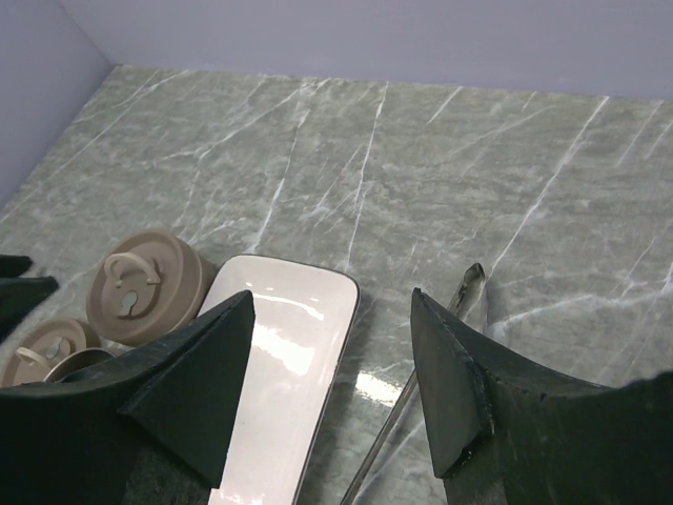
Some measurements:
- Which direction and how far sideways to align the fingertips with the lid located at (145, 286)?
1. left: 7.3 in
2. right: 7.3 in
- 1
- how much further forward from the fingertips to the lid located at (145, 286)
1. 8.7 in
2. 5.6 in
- 2
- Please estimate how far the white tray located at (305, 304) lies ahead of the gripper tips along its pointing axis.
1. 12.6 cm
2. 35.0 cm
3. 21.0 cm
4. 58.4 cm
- 1
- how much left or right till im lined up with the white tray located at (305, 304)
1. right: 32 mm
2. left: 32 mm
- 2
